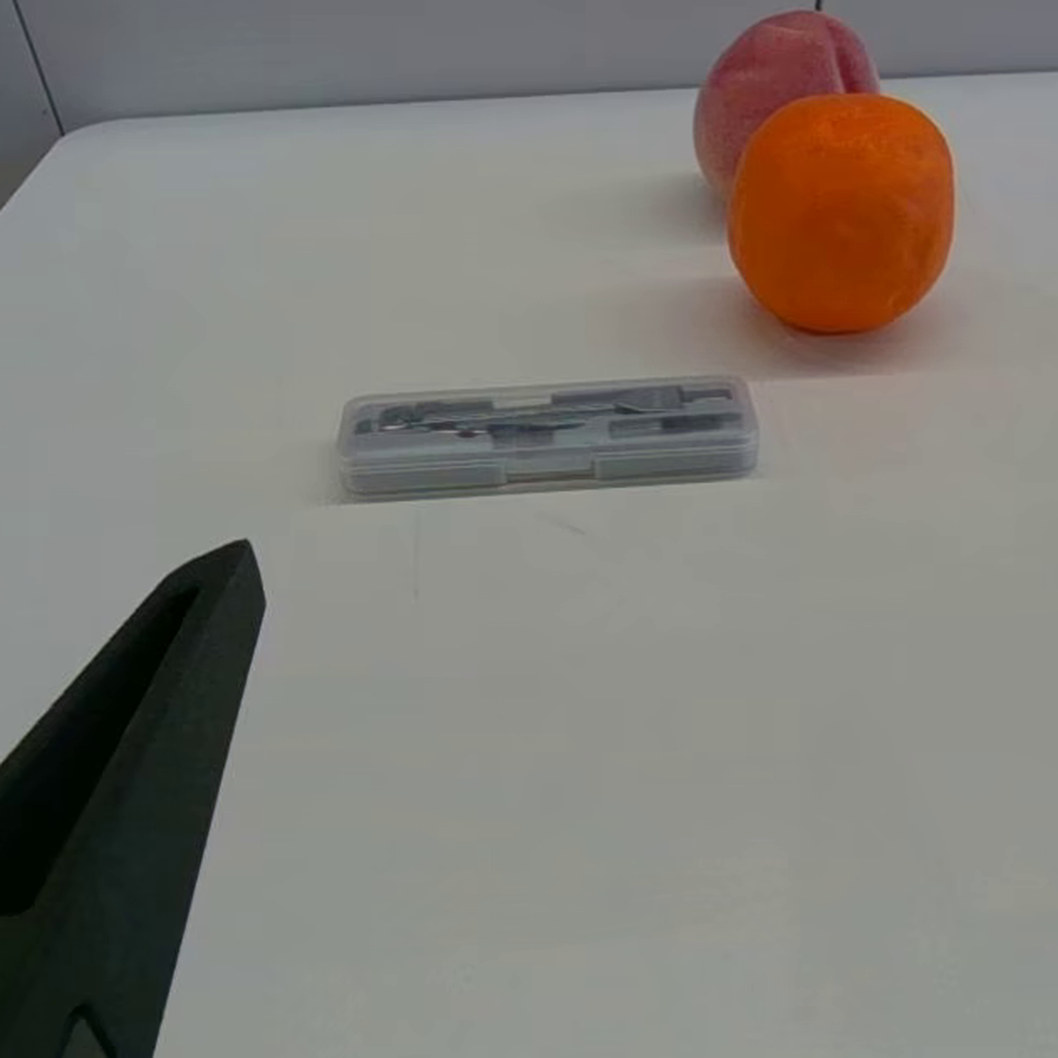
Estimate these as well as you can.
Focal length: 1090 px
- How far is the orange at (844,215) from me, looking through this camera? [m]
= 0.343
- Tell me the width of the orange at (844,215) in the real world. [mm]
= 73
